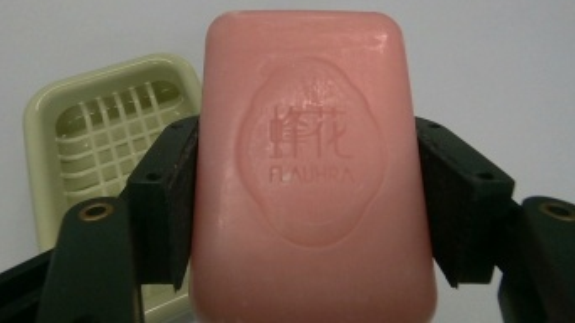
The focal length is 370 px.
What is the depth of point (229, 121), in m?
0.073
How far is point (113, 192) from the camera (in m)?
0.173
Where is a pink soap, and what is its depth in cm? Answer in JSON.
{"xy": [313, 244], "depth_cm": 6.6}
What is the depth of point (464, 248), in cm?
6.6
